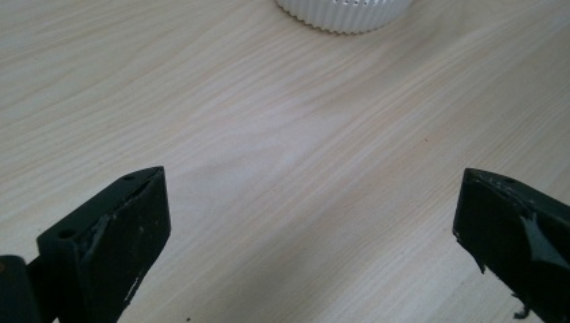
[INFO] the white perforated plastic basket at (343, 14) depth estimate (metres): 0.23
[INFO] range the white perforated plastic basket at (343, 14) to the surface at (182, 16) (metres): 0.13
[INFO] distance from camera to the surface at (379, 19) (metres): 0.24
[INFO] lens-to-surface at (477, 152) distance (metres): 0.21
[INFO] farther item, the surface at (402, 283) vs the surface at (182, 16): surface at (182, 16)
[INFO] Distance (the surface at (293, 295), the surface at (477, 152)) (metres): 0.17
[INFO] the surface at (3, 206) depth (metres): 0.17
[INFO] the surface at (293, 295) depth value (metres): 0.16
